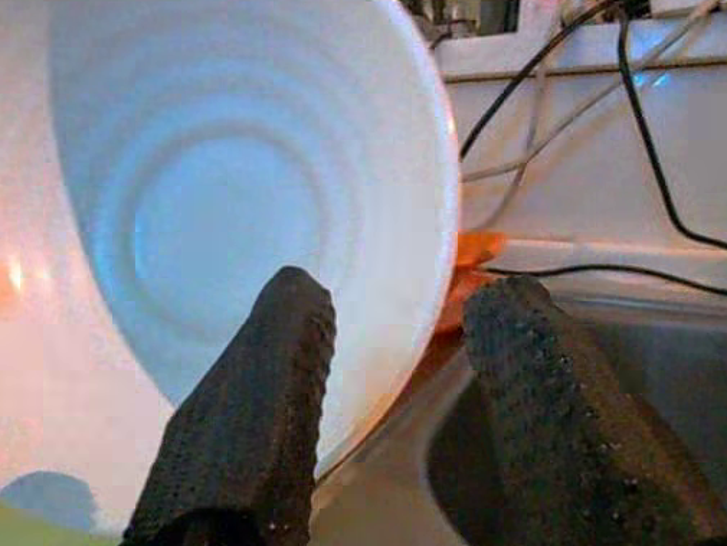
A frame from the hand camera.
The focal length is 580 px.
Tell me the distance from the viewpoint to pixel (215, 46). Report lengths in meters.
0.169
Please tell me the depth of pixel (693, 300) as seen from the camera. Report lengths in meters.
0.481
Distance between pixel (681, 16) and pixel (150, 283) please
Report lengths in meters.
0.461
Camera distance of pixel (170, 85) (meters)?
0.177
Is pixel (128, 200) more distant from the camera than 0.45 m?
nope
